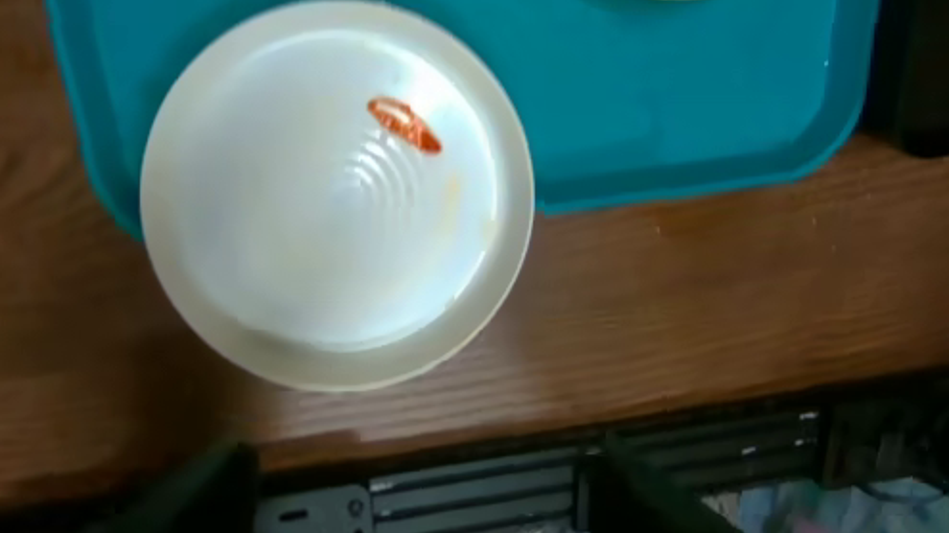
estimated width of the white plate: 18.9 centimetres.
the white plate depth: 31.7 centimetres.
